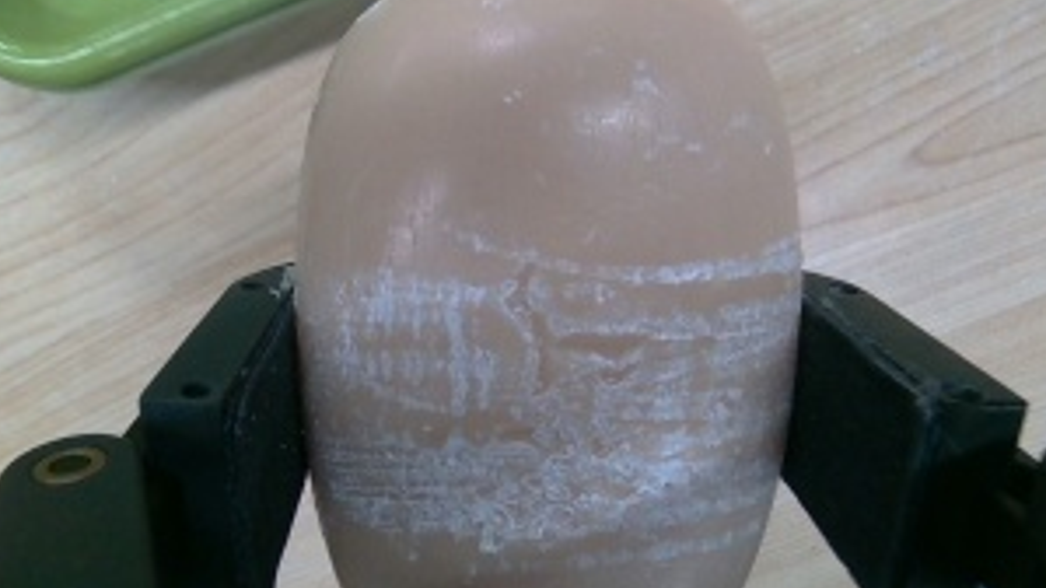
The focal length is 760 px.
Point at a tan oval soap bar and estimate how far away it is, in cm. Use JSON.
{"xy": [550, 257], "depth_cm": 6.7}
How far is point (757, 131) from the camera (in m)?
0.072
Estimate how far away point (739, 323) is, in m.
0.072
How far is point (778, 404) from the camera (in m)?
0.078
